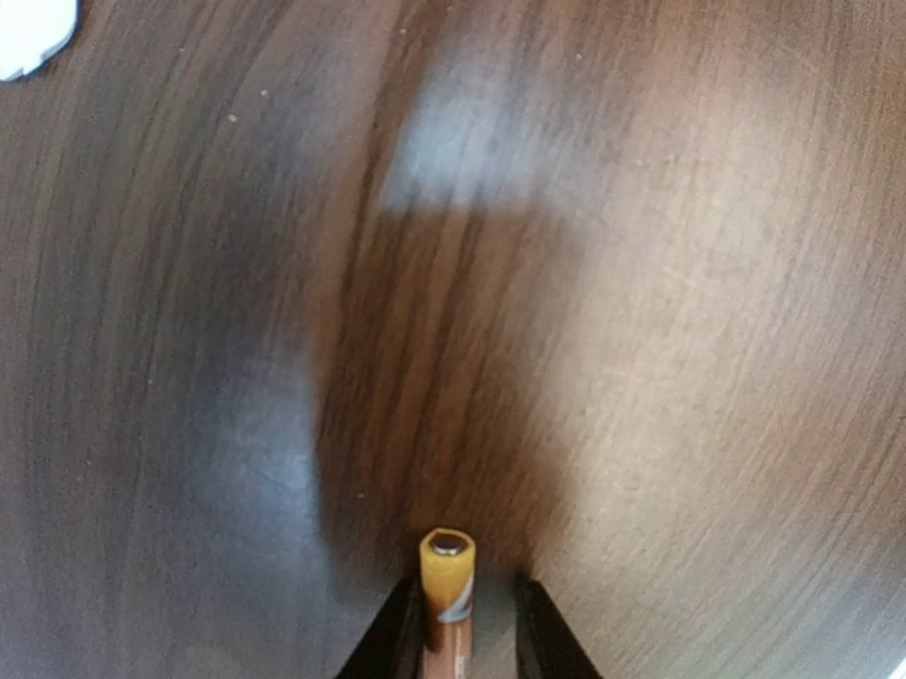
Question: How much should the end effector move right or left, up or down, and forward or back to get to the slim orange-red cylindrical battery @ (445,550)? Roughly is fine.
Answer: left: 0 cm, up: 2 cm and back: 0 cm

